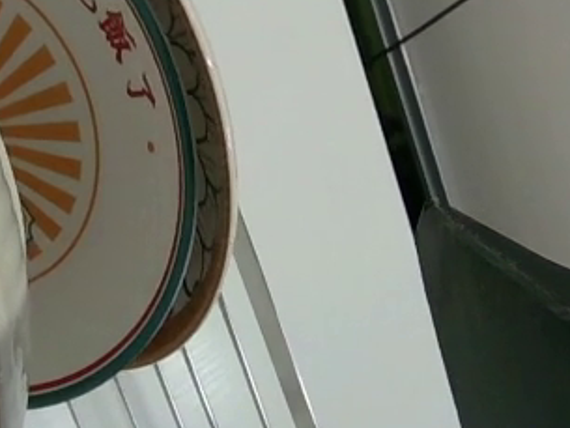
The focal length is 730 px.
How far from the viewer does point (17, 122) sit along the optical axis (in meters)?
0.24

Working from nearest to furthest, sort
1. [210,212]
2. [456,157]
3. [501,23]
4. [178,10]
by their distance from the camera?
[178,10] < [210,212] < [501,23] < [456,157]

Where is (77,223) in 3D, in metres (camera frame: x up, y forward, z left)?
(-0.003, 0.245, 0.070)

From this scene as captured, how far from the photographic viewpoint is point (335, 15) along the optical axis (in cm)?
65.0

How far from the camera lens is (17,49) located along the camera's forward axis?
9.15 inches

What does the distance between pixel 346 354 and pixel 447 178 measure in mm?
372

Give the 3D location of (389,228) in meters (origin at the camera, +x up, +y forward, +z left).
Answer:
(-0.012, 0.677, -0.093)

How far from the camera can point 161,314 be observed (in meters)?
0.23

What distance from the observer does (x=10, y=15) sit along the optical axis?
22.8 centimetres

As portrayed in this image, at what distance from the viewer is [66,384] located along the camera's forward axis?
9.68 inches

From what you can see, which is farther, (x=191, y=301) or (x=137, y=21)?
(x=191, y=301)

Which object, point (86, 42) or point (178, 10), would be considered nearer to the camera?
point (178, 10)

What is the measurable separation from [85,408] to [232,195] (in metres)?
0.24

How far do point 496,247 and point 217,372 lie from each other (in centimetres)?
38.8

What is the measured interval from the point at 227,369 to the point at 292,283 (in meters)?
0.09

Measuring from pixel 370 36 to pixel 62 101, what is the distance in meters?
0.69

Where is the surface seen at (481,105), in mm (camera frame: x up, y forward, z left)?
(126, 854, -225)

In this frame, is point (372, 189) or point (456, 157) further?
point (456, 157)

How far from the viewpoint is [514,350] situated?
0.10m

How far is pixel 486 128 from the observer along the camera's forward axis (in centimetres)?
86.0

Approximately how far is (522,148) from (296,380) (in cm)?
55.5

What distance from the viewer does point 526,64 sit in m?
0.81

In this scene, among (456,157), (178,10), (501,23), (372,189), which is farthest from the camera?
(456,157)
